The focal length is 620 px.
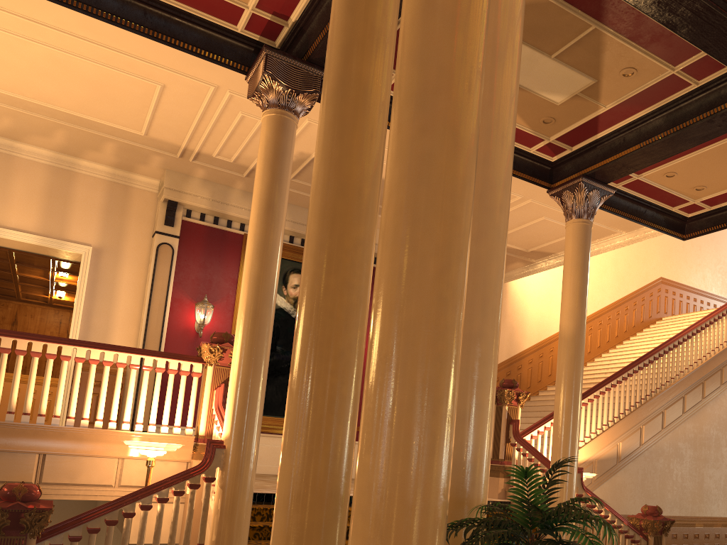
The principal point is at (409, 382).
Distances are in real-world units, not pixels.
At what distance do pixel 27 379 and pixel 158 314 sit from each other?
6025mm

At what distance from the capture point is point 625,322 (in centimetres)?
1624

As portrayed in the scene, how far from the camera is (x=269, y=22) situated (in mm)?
6096

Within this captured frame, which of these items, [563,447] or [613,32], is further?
[563,447]

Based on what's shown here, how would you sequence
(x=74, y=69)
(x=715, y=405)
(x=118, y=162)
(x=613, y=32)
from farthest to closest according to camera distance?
(x=715, y=405) > (x=118, y=162) > (x=74, y=69) > (x=613, y=32)

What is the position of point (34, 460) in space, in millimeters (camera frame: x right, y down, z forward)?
(-3726, 770, 6107)

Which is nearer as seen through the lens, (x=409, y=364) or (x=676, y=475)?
(x=409, y=364)

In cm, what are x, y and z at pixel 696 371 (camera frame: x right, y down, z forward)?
(530, -20, 1152)

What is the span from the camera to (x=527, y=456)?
8.74 metres

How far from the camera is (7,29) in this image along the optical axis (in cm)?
670

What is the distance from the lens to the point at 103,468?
21.0 ft

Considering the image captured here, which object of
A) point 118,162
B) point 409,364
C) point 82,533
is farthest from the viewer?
point 82,533

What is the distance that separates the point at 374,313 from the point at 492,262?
1.31m

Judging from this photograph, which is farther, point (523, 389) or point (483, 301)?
point (523, 389)

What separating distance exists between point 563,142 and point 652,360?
4646mm

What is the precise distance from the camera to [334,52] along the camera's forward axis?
307 cm

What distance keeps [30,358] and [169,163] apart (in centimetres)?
699

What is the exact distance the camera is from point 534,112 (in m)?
7.31

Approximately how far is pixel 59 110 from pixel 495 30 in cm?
735

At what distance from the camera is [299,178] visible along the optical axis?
32.4 feet

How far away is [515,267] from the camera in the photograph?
13619mm

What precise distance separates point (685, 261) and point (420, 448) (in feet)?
58.5

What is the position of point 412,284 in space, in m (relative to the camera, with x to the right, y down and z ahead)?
(0.00, -0.35, 2.17)
